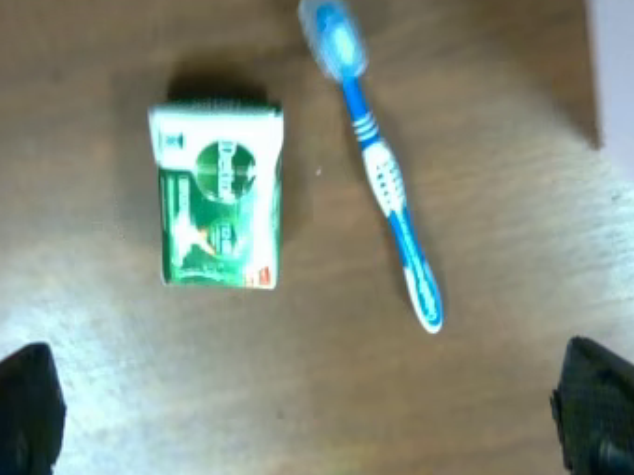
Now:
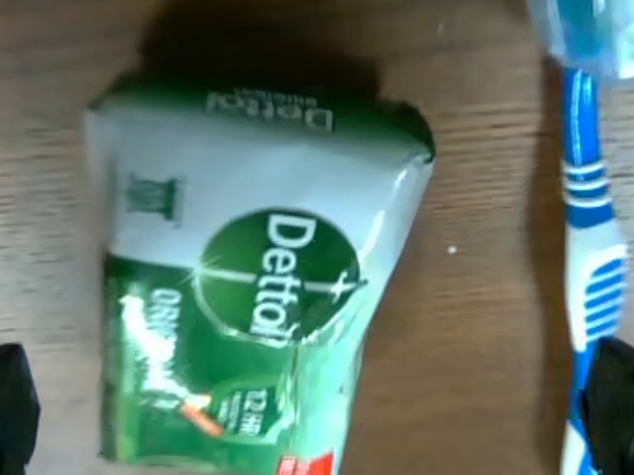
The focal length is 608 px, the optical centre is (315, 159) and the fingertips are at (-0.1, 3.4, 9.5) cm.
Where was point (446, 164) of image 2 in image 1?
[306, 129]
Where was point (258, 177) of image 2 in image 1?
[212, 129]
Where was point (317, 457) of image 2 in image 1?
[261, 268]
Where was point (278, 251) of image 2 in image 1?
[223, 159]
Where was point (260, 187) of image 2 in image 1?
[213, 133]
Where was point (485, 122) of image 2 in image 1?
[316, 108]
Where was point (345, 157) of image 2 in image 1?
[246, 119]
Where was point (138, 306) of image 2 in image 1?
[172, 189]
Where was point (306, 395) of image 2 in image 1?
[248, 228]
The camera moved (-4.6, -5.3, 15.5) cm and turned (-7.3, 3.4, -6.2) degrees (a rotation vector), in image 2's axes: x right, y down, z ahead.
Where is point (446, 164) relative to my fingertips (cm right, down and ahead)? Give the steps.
Match in image 1: (306, 129)
Lens distortion: small
Without the rotation = (306, 129) rotated by (7.3, -3.4, 6.2) degrees = (277, 48)
Parallax in x = 277 − 446 = -169 px
Pixels from centre = 277 − 315 = -38 px
Depth = (focal length × move right − pixels from centre × move ahead) / parallax = (608 × (-4.6) − (-38) × 15.5) / (-169) = (-2796.8 − (-589)) / (-169) = -2207.8 / (-169) = 13.1 cm
Right of the camera = (x − centre x) × depth / focal length = (446 − 315) × 13.1 / 608 = 2.8 cm
Down from the camera = (y − centre y) × depth / focal length = (164 − 159) × 13.1 / 608 = 0.1 cm
Offset = (right, down, depth) − fingertips = (2.8, 0.1, 13.1) − (-0.1, 3.4, 9.5) = (2.9, -3.3, 3.6) cm
Between the fingers? no
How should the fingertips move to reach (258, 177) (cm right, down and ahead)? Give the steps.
Match in image 1: (212, 129)
Lens distortion: small
Without the rotation = (212, 129) rotated by (7.3, -3.4, 6.2) degrees = (181, 36)
Parallax in y = 36 − 177 = -141 px
Pixels from centre = 36 − 159 = -123 px
Depth = (focal length × move down − pixels from centre × move ahead) / parallax = (608 × (-5.3) − (-123) × 15.5) / (-141) = (-3222.4 − (-1906.5)) / (-141) = -1315.9 / (-141) = 9.3 cm
Right of the camera = (x − centre x) × depth / focal length = (258 − 315) × 9.3 / 608 = -0.9 cm
Down from the camera = (y − centre y) × depth / focal length = (177 − 159) × 9.3 / 608 = 0.3 cm
Offset = (right, down, depth) − fingertips = (-0.9, 0.3, 9.3) − (-0.1, 3.4, 9.5) = (-0.8, -3.1, -0.2) cm
Between the fingers? no
